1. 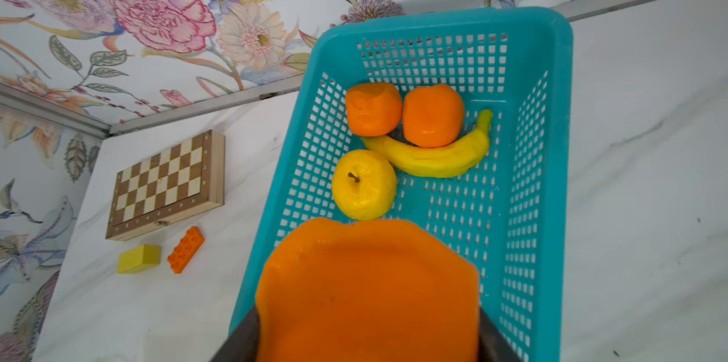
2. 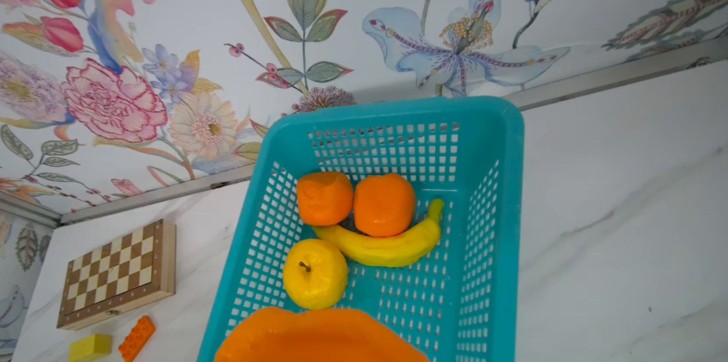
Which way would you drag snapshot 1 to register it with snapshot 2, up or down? Down
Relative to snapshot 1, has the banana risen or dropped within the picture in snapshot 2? Dropped
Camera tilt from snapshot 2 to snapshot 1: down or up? Down
